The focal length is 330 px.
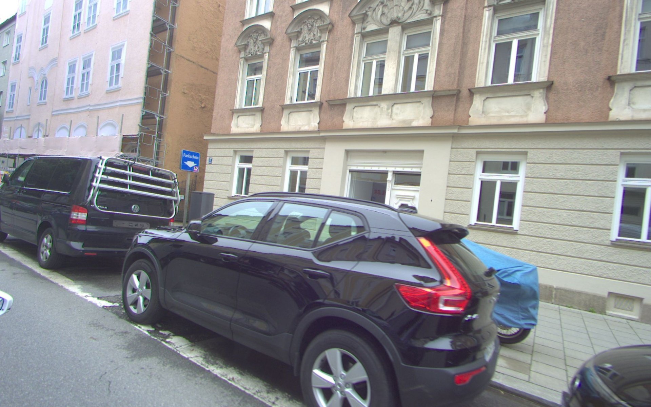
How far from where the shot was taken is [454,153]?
28.2ft

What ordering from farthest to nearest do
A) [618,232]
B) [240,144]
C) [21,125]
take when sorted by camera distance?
[21,125] → [240,144] → [618,232]

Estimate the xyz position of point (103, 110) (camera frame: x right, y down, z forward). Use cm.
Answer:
(-1097, -486, 1645)

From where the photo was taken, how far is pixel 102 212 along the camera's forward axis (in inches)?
214

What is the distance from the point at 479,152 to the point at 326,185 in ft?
14.7

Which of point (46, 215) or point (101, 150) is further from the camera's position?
point (101, 150)

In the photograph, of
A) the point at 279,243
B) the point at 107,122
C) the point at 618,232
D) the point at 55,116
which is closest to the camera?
the point at 279,243

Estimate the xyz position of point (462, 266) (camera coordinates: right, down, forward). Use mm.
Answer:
(870, 330, 2147)

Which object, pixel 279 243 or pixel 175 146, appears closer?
pixel 279 243

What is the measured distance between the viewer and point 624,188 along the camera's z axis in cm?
695

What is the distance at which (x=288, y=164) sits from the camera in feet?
38.9

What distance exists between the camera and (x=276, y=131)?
1202 cm

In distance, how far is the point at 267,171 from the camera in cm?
1212

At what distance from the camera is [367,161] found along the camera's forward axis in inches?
399

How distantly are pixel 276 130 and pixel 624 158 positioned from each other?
9.64 metres

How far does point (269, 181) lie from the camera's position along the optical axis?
1202 centimetres

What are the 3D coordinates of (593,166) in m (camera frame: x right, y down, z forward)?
(5.63, -0.94, 7.06)

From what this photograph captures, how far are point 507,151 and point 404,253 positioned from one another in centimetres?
708

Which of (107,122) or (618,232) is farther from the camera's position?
(107,122)

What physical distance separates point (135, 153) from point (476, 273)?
625 inches

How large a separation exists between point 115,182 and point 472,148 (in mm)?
7781

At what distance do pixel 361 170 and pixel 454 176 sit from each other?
279cm

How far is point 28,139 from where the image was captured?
19.8m
